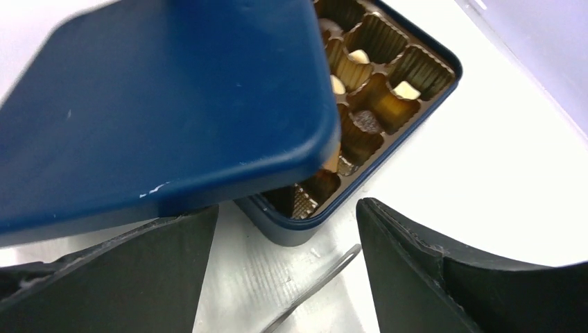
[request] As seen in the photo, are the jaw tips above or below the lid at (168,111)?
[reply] Below.
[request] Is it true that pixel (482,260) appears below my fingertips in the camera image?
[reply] Yes.
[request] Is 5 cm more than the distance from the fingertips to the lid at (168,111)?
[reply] No.
